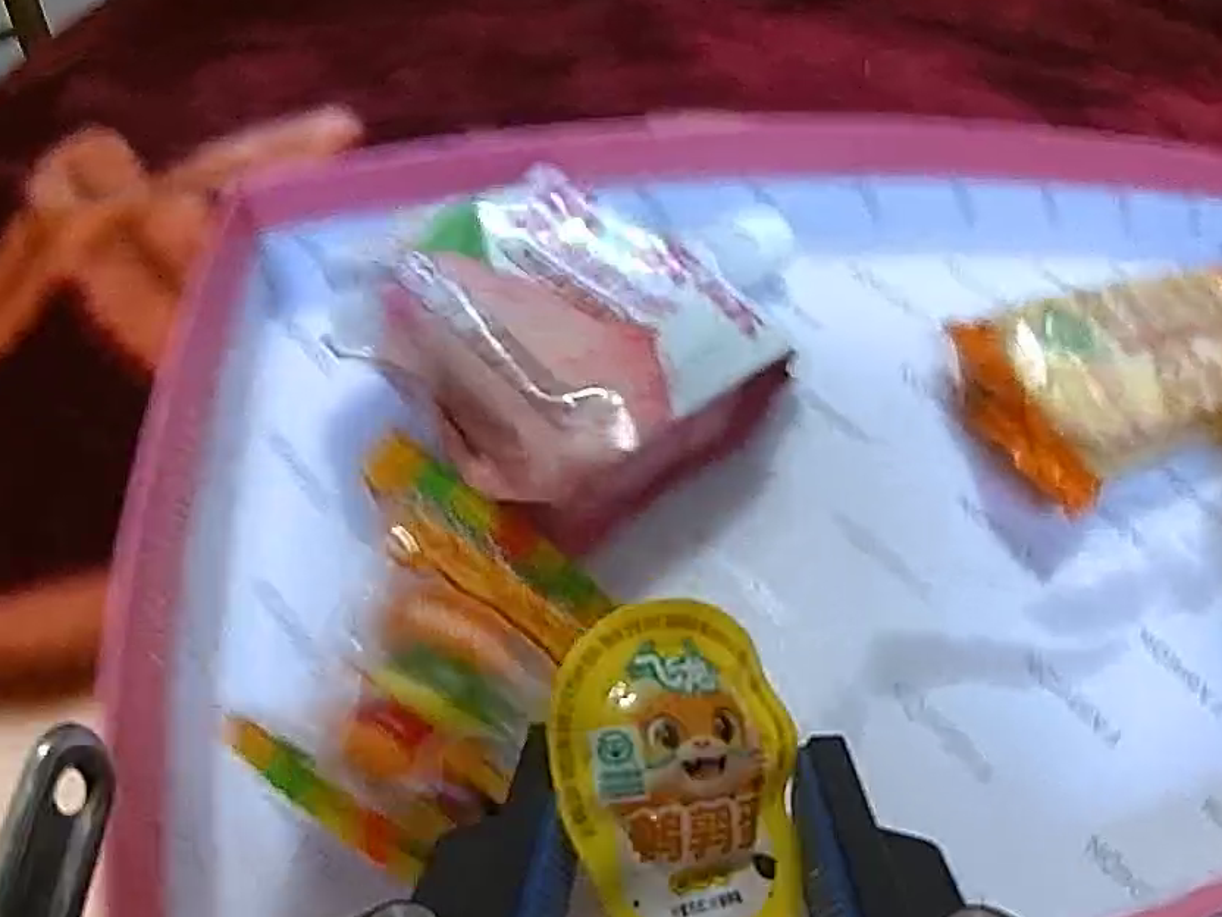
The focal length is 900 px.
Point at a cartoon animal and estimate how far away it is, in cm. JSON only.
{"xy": [680, 773], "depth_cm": 10.6}
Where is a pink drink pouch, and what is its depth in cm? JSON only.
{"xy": [555, 347], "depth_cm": 14.5}
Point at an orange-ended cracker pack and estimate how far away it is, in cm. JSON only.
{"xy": [1128, 376], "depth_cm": 16.4}
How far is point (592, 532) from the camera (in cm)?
15.0
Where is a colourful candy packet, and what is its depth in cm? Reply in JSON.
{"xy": [423, 685], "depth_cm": 11.8}
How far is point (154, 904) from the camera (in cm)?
10.0
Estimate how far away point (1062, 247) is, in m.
0.222
